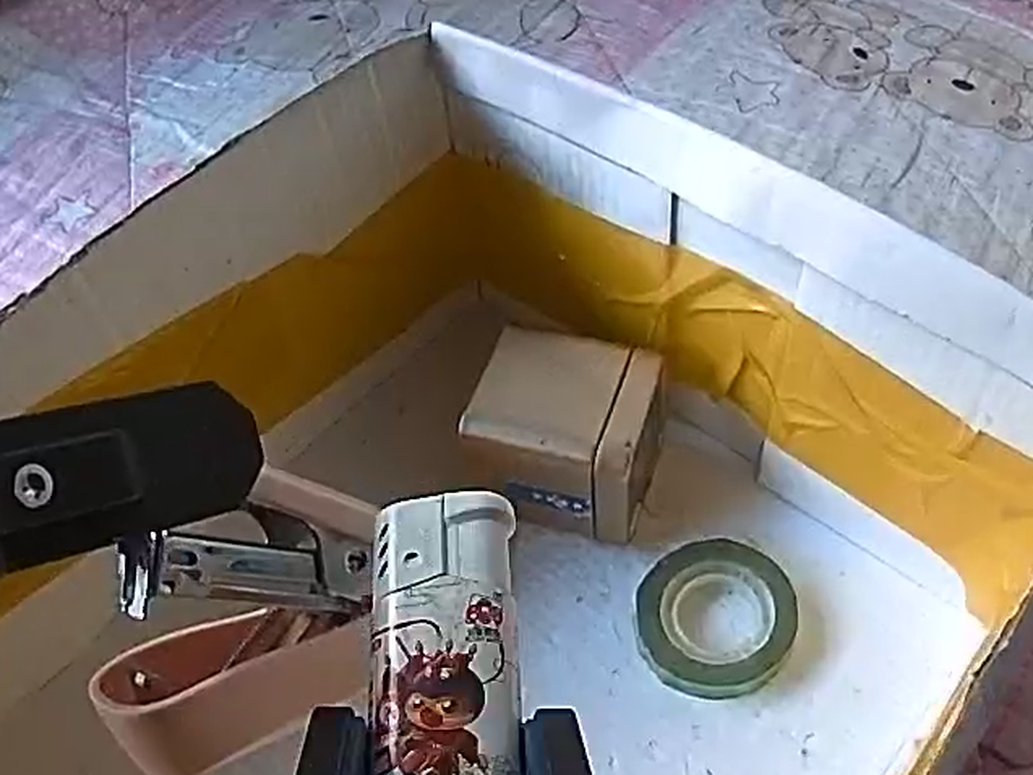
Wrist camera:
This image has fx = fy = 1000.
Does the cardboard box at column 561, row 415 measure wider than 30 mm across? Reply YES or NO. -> YES
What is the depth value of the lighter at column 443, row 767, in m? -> 0.112 m
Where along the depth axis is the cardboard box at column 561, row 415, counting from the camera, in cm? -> 28.2 cm
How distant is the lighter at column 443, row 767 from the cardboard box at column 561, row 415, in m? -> 0.181 m
